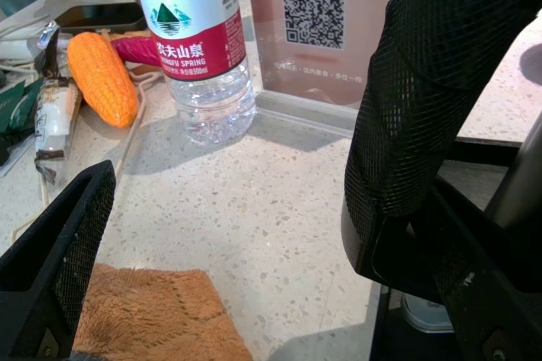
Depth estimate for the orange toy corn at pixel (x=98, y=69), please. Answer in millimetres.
345 mm
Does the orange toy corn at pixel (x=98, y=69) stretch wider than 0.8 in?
Yes
